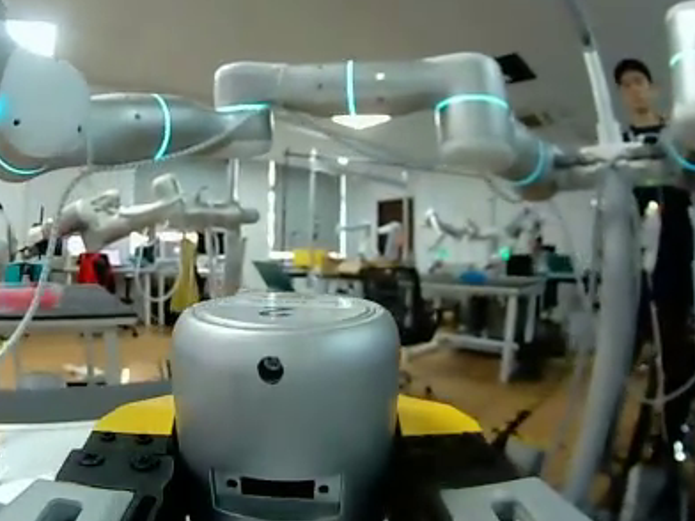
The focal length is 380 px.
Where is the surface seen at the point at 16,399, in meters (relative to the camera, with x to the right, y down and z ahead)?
(-0.451, 0.210, 0.347)

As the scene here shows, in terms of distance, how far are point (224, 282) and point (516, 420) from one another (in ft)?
5.614

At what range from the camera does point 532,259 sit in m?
3.679

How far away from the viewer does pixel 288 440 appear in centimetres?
6.6

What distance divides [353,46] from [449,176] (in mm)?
2638

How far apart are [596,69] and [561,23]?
2085mm

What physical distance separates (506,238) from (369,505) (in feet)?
12.382

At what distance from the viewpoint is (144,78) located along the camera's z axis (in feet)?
9.510

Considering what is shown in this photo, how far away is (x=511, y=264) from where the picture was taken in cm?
369.0

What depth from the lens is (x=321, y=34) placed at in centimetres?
251.2

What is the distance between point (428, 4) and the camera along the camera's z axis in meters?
2.105

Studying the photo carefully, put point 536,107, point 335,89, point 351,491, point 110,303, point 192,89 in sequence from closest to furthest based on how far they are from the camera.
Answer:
point 351,491 → point 335,89 → point 110,303 → point 192,89 → point 536,107

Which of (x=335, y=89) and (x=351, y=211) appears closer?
(x=335, y=89)

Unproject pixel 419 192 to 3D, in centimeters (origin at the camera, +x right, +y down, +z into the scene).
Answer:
(102.4, -94.4, 517.4)

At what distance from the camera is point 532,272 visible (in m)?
3.765

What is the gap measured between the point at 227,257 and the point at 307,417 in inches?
85.34

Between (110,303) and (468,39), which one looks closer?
(110,303)

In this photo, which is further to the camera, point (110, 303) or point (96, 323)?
point (110, 303)

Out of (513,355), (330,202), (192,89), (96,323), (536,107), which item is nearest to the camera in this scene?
(96,323)

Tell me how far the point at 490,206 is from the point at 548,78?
1733mm

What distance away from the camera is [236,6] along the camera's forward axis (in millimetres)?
2056

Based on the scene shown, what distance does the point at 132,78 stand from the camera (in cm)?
285.9

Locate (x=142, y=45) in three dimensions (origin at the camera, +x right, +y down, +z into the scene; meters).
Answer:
(-1.605, -1.748, 2.337)
